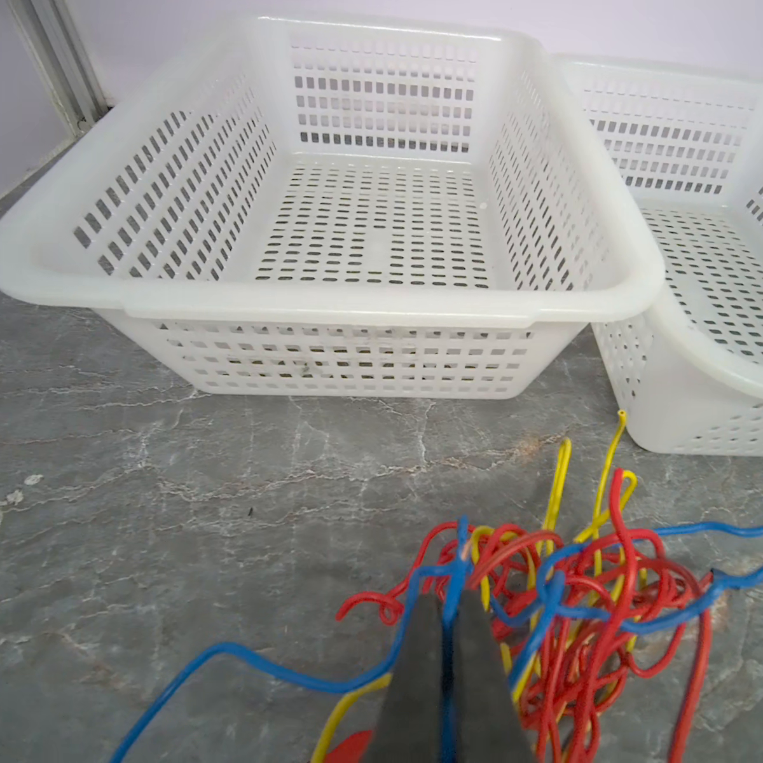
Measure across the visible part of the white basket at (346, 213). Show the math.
True size ~ 26.0 cm
Opposite edges: (22, 199), (637, 214)
Size in the image = sqrt((637 - 22)**2 + (214 - 199)**2) = 615 px
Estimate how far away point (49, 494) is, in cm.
20.7
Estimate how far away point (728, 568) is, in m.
0.22
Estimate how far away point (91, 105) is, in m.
0.47
